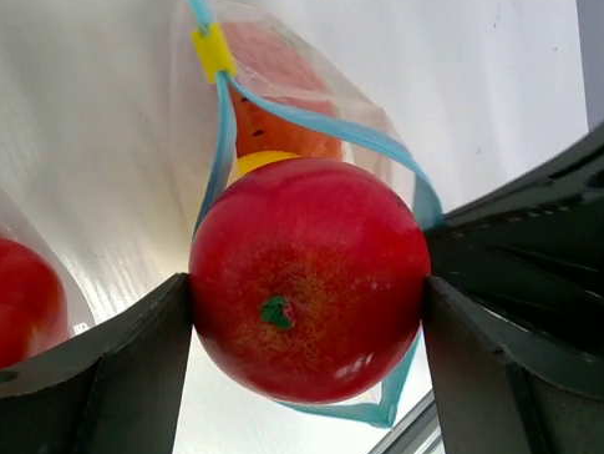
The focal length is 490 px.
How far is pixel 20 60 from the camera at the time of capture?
0.231 m

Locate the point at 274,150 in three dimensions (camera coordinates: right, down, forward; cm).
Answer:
(-1.5, -4.1, 26.2)

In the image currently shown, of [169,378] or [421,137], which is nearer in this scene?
[169,378]

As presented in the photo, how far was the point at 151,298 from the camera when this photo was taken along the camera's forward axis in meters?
0.121

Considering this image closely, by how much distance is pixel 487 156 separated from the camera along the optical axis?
47.3cm

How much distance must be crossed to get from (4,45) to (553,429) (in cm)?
26.1

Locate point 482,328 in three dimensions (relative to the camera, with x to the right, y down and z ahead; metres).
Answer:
(0.038, 0.021, 0.099)

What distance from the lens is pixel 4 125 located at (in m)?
0.230

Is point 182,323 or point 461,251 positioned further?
point 461,251

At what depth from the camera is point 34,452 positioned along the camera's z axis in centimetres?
6.3

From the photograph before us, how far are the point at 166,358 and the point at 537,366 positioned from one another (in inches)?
3.21

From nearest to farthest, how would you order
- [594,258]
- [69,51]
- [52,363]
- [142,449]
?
[52,363], [142,449], [594,258], [69,51]

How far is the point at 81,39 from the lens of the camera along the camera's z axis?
24.5cm

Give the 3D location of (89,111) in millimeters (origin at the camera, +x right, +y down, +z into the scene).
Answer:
(-109, -59, 251)

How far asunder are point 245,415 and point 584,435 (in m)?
0.299

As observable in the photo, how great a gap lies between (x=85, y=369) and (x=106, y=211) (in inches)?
7.83

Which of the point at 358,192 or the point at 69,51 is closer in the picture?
the point at 358,192

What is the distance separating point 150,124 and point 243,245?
0.168 meters

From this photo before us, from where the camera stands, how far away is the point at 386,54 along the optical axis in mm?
374

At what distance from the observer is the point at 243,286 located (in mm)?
130

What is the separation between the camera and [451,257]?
17.8 cm

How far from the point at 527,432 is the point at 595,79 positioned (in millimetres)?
710

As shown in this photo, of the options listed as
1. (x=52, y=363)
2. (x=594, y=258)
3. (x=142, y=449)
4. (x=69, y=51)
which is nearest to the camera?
(x=52, y=363)
